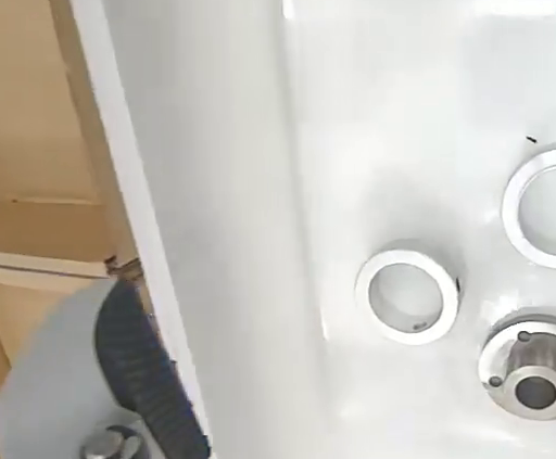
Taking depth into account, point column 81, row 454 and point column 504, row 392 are 7 inches apart.
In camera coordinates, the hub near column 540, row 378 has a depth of 8 inches.
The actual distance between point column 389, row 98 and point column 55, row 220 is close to 7 inches.
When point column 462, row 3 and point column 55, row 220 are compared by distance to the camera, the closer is point column 462, row 3.
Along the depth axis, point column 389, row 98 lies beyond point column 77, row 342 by 5 inches.
